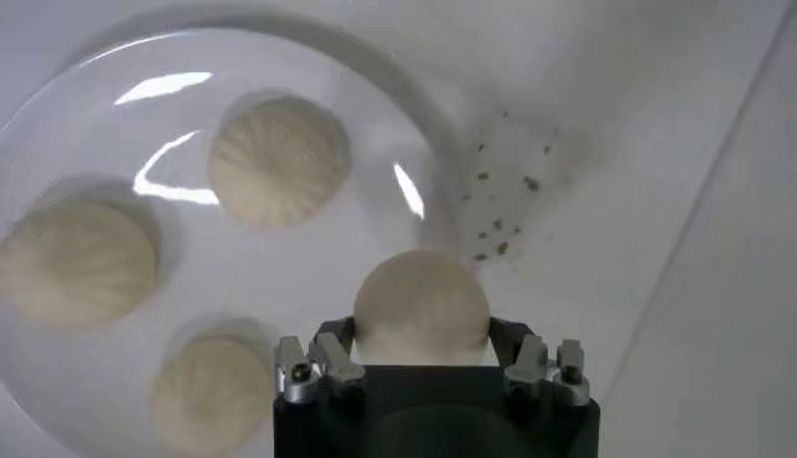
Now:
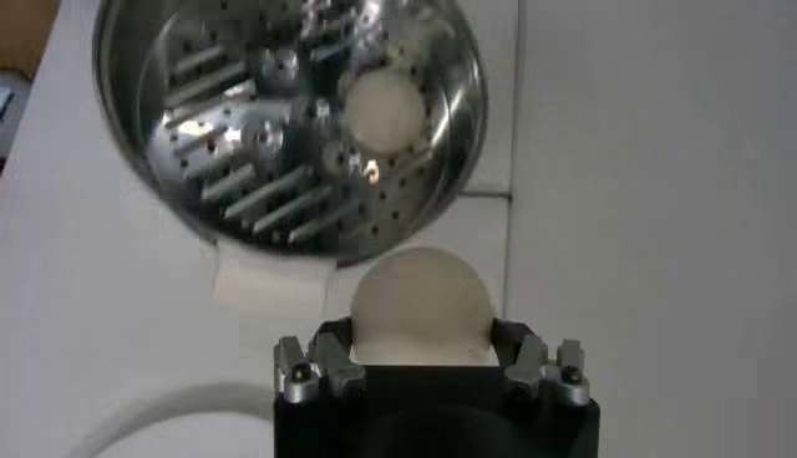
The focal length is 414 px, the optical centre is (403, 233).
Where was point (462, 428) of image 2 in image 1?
on the gripper
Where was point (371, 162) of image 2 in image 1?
out of view
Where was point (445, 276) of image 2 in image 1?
moved
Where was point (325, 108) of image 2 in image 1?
out of view
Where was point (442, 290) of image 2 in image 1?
moved
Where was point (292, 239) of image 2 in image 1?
out of view
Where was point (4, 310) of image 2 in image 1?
out of view
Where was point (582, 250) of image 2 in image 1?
out of view
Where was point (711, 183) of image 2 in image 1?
out of view
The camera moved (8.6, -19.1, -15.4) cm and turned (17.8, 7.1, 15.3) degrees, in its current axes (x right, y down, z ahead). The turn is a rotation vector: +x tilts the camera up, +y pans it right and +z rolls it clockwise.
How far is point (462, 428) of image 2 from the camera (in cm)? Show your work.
Match in image 1: it moves with the camera, so can't triangulate
Depth: about 13.1 cm
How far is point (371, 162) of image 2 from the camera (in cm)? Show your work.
Match in image 1: out of view, so can't triangulate
Depth: about 39.7 cm
